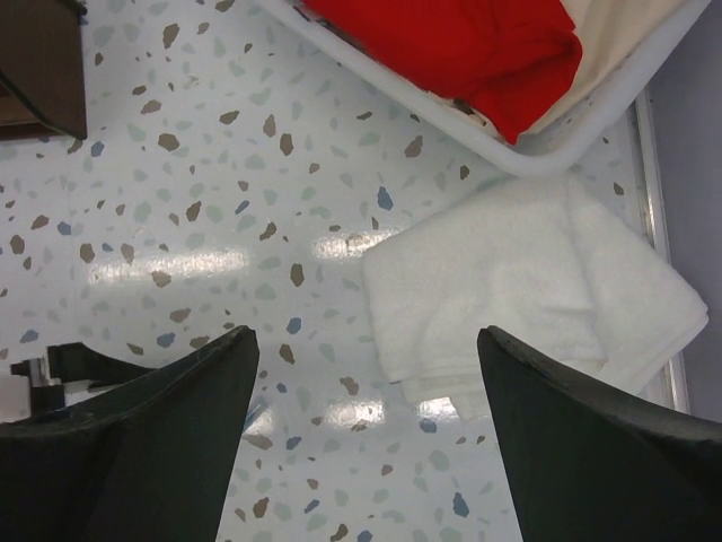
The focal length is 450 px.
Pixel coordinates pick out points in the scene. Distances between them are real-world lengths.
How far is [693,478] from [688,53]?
436 mm

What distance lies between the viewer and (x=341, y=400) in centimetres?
39.3

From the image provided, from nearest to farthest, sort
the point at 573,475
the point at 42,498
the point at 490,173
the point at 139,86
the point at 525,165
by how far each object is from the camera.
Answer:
the point at 42,498
the point at 573,475
the point at 525,165
the point at 490,173
the point at 139,86

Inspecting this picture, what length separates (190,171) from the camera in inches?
16.12

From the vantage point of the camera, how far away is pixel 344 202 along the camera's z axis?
39.8 cm

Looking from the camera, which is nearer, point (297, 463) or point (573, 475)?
point (573, 475)

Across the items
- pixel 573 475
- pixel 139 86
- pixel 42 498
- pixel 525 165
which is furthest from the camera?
pixel 139 86

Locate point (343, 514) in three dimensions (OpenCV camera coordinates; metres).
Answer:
(-0.023, 0.208, 0.389)

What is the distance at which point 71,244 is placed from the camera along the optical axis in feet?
1.363

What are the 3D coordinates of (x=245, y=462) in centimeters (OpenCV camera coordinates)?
(-11.2, 16.6, 39.7)

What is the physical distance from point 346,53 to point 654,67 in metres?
0.199

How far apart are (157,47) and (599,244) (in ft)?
1.434

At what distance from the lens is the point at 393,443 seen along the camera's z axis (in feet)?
1.273

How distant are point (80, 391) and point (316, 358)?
18.2cm

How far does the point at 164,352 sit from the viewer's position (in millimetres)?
406

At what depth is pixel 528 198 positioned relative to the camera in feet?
1.158

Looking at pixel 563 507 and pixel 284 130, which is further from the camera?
pixel 284 130

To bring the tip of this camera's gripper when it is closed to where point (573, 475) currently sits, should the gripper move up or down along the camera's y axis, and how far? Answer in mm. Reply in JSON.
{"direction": "down", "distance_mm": 17}

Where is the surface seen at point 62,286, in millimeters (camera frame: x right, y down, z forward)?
(-291, 8, 415)

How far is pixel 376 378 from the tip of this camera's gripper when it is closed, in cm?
25.2

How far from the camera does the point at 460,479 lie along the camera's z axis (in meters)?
0.383

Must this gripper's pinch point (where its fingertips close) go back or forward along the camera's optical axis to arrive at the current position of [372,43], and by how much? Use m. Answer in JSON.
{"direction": "forward", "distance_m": 0.128}

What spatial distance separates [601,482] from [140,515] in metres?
0.076

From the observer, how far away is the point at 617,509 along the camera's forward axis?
6.6 cm

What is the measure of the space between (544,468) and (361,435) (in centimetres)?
31.8

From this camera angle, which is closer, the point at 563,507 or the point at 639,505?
the point at 639,505

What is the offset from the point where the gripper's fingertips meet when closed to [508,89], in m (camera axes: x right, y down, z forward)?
(0.090, -0.138, 0.133)
